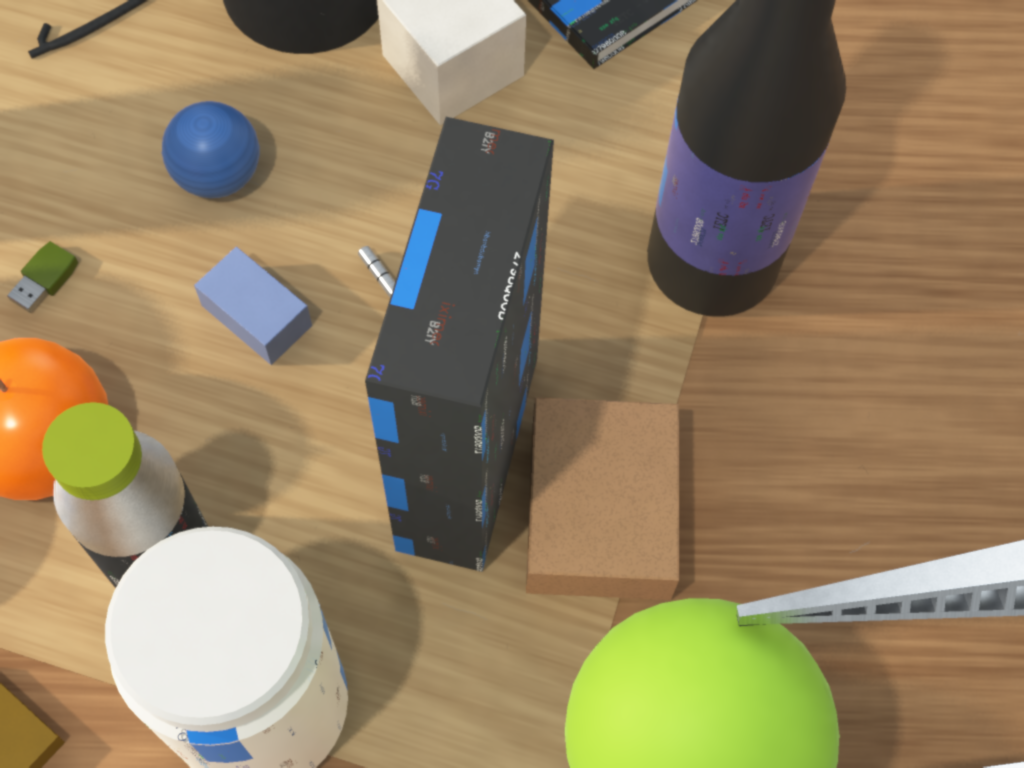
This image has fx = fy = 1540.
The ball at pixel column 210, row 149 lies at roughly 66.5 cm from the camera.
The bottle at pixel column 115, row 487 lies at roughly 51.0 cm from the camera.
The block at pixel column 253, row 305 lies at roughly 65.6 cm from the camera.
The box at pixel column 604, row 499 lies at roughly 61.4 cm from the camera.
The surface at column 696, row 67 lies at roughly 55.6 cm from the camera.
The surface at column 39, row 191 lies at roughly 70.0 cm from the camera.
